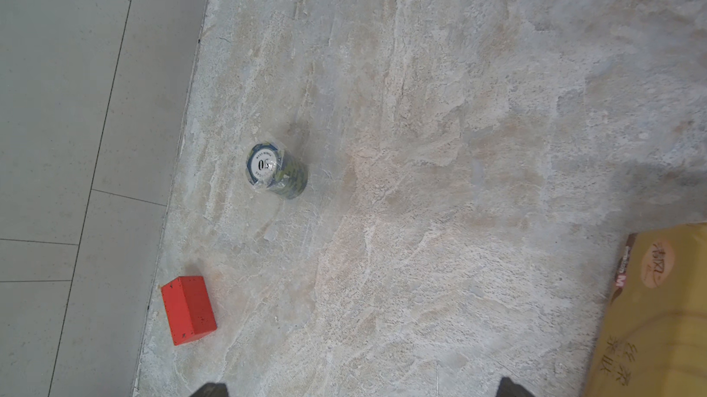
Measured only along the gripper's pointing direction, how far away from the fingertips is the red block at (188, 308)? 0.156 meters.
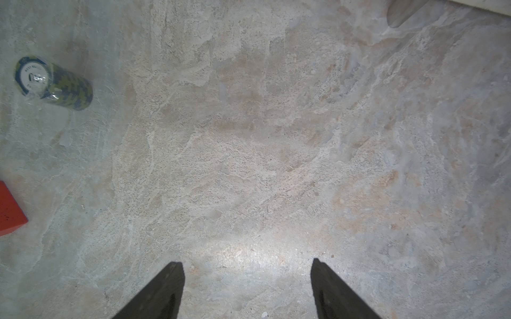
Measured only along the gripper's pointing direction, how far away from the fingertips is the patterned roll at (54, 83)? 0.126 meters.
